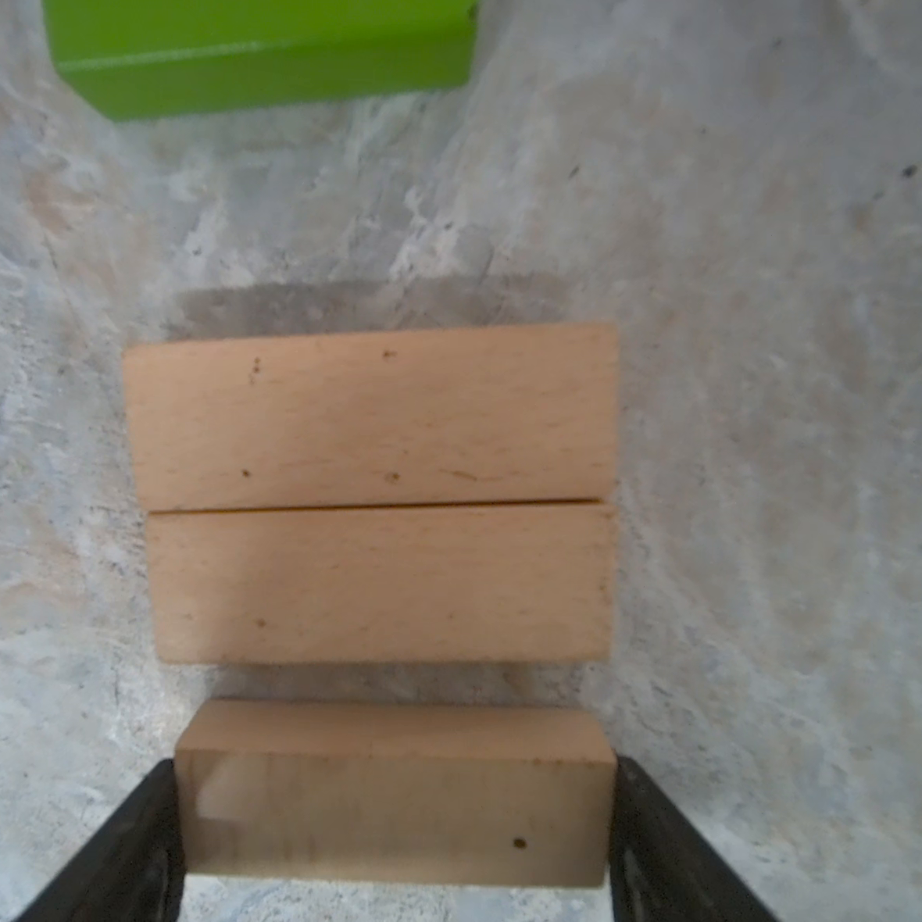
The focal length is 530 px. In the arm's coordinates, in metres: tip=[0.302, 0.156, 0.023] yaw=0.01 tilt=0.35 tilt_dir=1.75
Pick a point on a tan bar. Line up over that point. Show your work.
Tan bar: pixel (397, 787)
Spot straight below the gripper: (389, 791)
Offset right in the image ≈ 0.001 m
Offset up in the image ≈ 0.004 m
Image right, in the arm's axes = (cos(yaw), sin(yaw)) = (cos(0.01), sin(0.01)) = (1.000, 0.010)
Image up, in the arm's axes = (-sin(yaw), cos(yaw)) = (-0.010, 1.000)
Move = offset right × image right + offset up × image up = 0.001 × (1.000, 0.010) + 0.004 × (-0.010, 1.000) = (0.001, 0.004) m
Goal = tip + move = (0.302, 0.156) + (0.001, 0.004) = (0.303, 0.160) m
Distance to move = √(0.001² + 0.004²) = 0.004 m
Lined up before the move (within 0.02 m)? 0.004 < 0.02, so yes
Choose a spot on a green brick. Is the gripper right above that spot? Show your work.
Green brick: pixel (256, 48)
Spot straight below the gripper: (389, 791)
Offset right in the image ≈ -0.018 m
Offset up in the image ≈ 0.109 m
Image right, in the arm's axes = (cos(yaw), sin(yaw)) = (cos(0.01), sin(0.01)) = (1.000, 0.010)
Image up, in the arm's axes = (-sin(yaw), cos(yaw)) = (-0.010, 1.000)
Move = offset right × image right + offset up × image up = -0.018 × (1.000, 0.010) + 0.109 × (-0.010, 1.000) = (-0.019, 0.109) m
Goal = tip + move = (0.302, 0.156) + (-0.019, 0.109) = (0.283, 0.265) m
Distance to move = √((-0.019)² + 0.109²) = 0.111 m
Lined up (within 0.02 m)? 0.111 ≥ 0.02, so no
